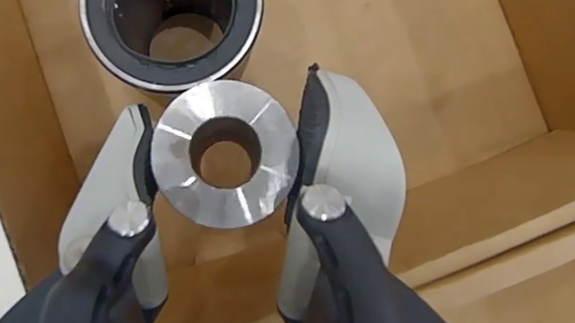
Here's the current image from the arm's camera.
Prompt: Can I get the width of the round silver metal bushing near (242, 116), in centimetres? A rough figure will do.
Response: around 4 cm

